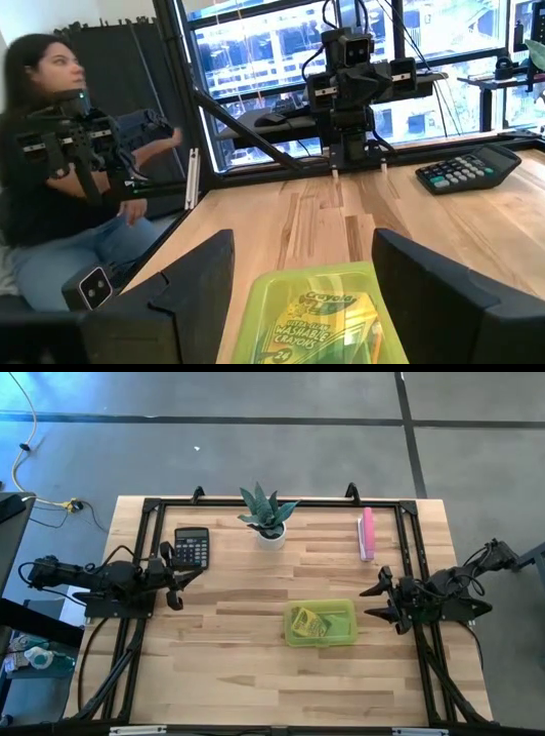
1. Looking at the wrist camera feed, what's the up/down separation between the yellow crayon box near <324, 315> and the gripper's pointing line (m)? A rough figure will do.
0.19 m down.
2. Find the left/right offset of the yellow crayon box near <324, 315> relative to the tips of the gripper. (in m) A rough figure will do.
0.04 m to the right.
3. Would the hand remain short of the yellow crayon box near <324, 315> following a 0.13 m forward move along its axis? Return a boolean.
True
